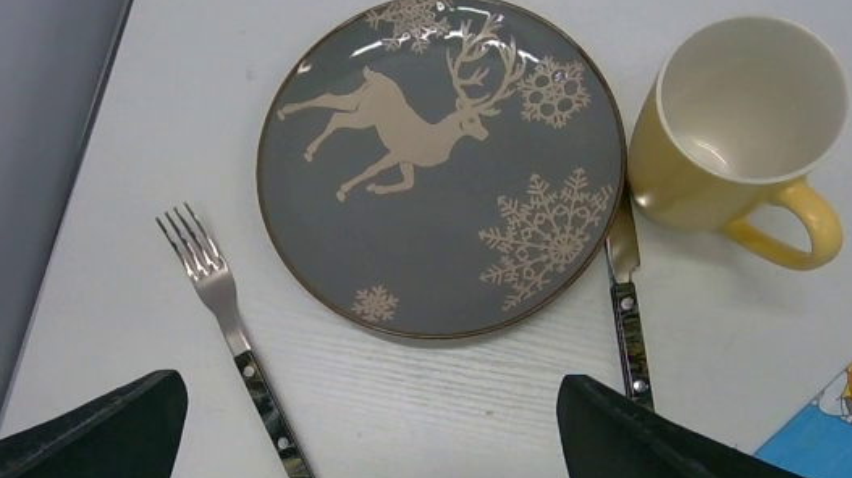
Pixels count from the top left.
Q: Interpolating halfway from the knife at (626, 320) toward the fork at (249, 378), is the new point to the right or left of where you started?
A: left
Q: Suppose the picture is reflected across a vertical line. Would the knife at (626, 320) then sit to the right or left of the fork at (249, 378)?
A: left
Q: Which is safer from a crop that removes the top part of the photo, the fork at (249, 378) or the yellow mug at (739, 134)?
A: the fork
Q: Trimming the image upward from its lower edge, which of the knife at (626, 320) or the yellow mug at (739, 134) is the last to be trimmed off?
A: the yellow mug
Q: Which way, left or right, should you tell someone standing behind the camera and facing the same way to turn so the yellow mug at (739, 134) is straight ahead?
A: right
